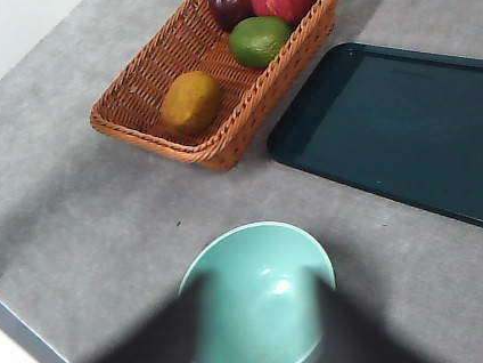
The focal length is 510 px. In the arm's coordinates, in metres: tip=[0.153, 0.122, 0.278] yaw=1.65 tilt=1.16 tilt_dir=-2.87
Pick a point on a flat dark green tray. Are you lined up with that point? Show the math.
Flat dark green tray: pixel (441, 132)
Going straight down, the gripper lands: below the picture
Offset right in the picture ≈ 0.070 m
Offset up in the picture ≈ 0.261 m
Picture right, in the arm's axes = (cos(yaw), sin(yaw)) = (cos(1.65), sin(1.65)) = (-0.079, 0.997)
Picture up, in the arm's axes = (-sin(yaw), cos(yaw)) = (-0.997, -0.079)
Move = offset right · picture right + offset up · picture up = 0.070 · (-0.079, 0.997) + 0.261 · (-0.997, -0.079) = (-0.266, 0.049) m
Target = tip + move = (0.153, 0.122) + (-0.266, 0.049) = (-0.113, 0.171) m
Distance to move = √((-0.266)² + 0.049²) = 0.270 m
Lined up (within 0.02 m)? 0.270 ≥ 0.02, so no
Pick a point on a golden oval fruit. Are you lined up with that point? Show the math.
Golden oval fruit: pixel (191, 101)
Going straight down, the gripper lands: below the picture
Offset right in the picture ≈ -0.154 m
Offset up in the picture ≈ 0.344 m
Picture right, in the arm's axes = (cos(yaw), sin(yaw)) = (cos(1.65), sin(1.65)) = (-0.079, 0.997)
Picture up, in the arm's axes = (-sin(yaw), cos(yaw)) = (-0.997, -0.079)
Move = offset right · picture right + offset up · picture up = -0.154 · (-0.079, 0.997) + 0.344 · (-0.997, -0.079) = (-0.331, -0.181) m
Target = tip + move = (0.153, 0.122) + (-0.331, -0.181) = (-0.178, -0.059) m
Distance to move = √((-0.331)² + (-0.181)²) = 0.377 m
Lined up (within 0.02 m)? 0.377 ≥ 0.02, so no
